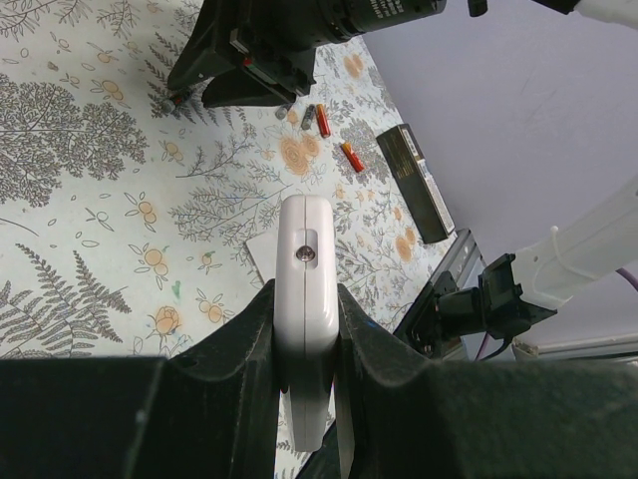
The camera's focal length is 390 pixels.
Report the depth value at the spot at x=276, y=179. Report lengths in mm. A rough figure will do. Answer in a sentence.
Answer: The depth at the spot at x=276, y=179 is 394 millimetres.
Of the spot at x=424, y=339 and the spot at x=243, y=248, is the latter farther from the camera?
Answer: no
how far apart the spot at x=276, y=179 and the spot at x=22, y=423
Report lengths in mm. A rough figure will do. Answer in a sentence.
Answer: The real-world distance between the spot at x=276, y=179 and the spot at x=22, y=423 is approximately 372 millimetres.
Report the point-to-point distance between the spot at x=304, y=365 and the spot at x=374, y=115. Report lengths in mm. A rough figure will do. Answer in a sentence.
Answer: The direct distance between the spot at x=304, y=365 and the spot at x=374, y=115 works out to 592 millimetres.
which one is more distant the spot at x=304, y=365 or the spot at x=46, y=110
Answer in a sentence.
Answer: In this photo, of the spot at x=304, y=365 and the spot at x=46, y=110, the more distant one is the spot at x=46, y=110.
